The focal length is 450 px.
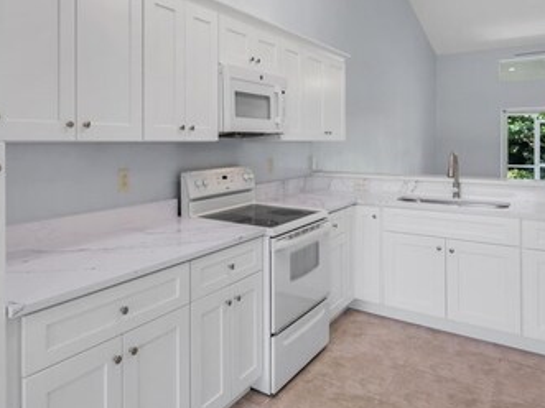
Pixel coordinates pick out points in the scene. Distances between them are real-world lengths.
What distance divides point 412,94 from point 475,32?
144 cm

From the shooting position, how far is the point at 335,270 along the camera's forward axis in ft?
11.3

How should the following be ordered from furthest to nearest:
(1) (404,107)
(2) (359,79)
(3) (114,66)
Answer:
1. (1) (404,107)
2. (2) (359,79)
3. (3) (114,66)

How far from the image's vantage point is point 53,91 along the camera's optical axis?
150cm

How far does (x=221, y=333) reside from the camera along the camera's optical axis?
212 centimetres

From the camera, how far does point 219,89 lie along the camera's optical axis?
7.86 ft

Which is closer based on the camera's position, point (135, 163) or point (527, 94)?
point (135, 163)

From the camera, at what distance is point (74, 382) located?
1.41 metres

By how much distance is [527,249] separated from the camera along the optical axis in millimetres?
3214

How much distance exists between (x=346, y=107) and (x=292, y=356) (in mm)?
2756

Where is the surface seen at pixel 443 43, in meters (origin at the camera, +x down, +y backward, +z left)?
(-2.58, -7.56, -2.63)

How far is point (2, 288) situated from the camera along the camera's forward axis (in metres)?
1.12

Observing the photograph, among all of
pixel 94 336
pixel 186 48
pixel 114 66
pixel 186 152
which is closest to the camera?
pixel 94 336

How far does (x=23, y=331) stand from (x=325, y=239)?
2022 millimetres

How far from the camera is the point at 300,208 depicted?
3041 mm

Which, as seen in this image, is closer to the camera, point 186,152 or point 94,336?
point 94,336

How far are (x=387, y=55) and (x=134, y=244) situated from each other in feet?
15.9

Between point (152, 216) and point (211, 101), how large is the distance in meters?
0.71

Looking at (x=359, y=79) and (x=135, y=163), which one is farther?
(x=359, y=79)

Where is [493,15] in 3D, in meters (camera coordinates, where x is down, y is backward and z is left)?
(-2.63, -6.66, -2.96)

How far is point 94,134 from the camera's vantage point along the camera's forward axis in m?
1.69

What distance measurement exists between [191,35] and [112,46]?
1.77 ft

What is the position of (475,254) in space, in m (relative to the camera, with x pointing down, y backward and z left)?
(0.31, -3.35, -1.30)
